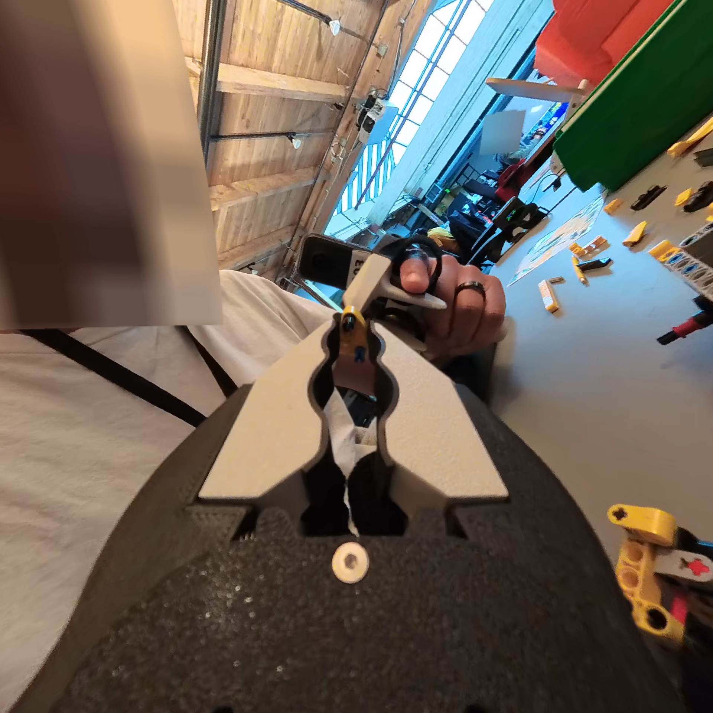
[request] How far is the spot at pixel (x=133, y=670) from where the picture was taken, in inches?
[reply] I'd estimate 1.5 inches.
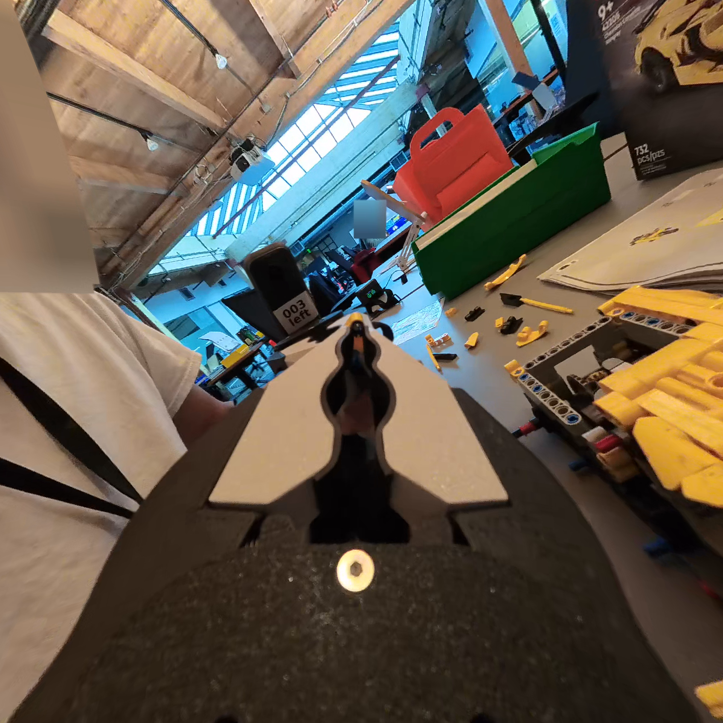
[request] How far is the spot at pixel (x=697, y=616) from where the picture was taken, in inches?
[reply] I'd estimate 4.0 inches.
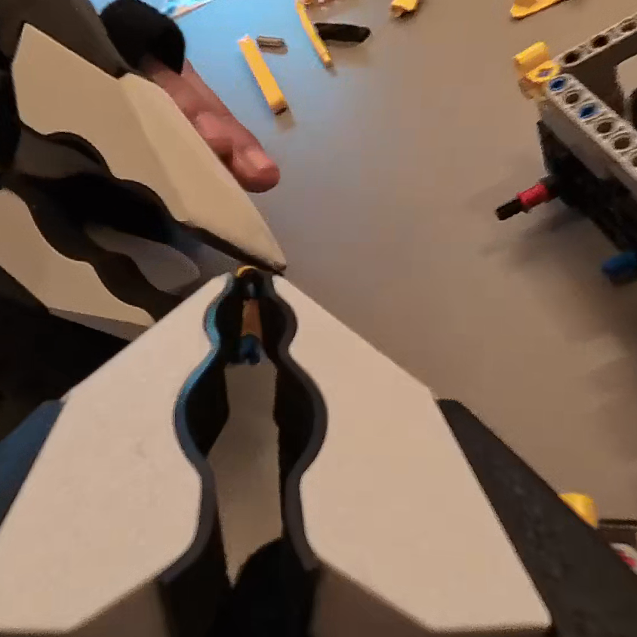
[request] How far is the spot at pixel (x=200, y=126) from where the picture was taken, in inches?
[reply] I'd estimate 7.1 inches.
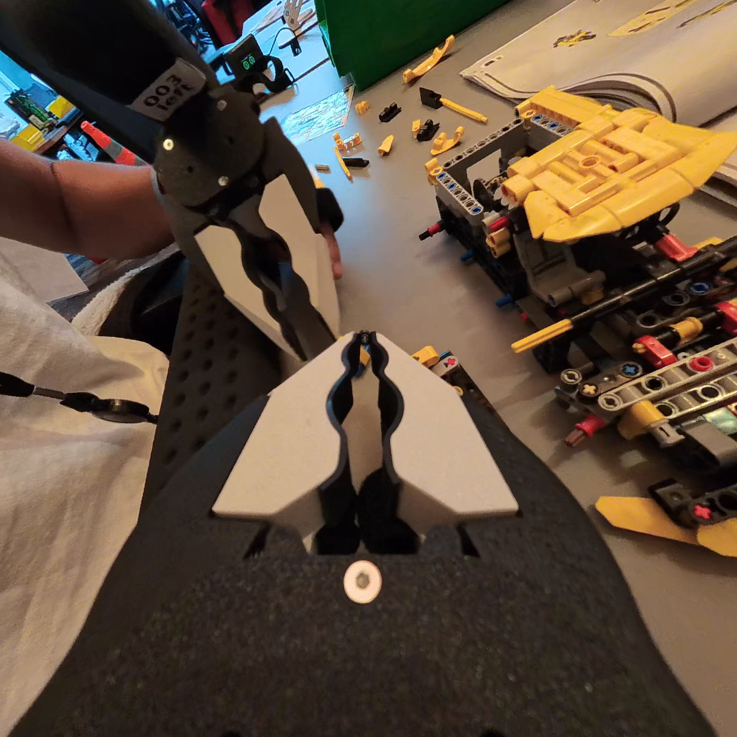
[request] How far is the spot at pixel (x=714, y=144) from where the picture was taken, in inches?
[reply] I'd estimate 4.3 inches.
